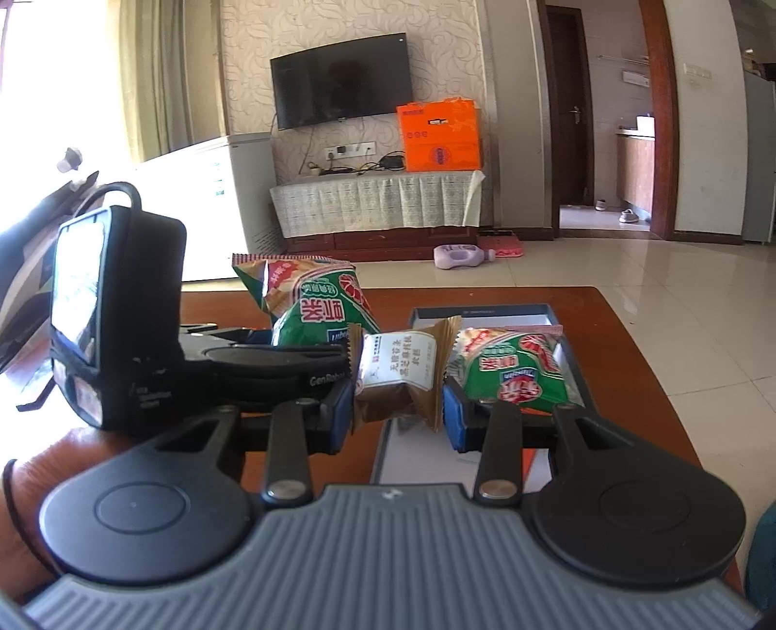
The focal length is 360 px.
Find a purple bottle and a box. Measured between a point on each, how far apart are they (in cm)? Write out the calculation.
Purple bottle: pixel (448, 257), depth: about 187.1 cm
Box: pixel (440, 132), depth: about 171.8 cm
Difference in the image plane: about 64.6 cm
Depth difference = 187.1 - 171.8 = 15.3 cm
Total distance = sqrt(difference in the image plane^2 + depth difference^2) = sqrt(64.6^2 + 15.3^2) = 66.4 cm
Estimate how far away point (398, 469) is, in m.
0.279
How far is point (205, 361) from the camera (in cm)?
13.0
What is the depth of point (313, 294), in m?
0.234
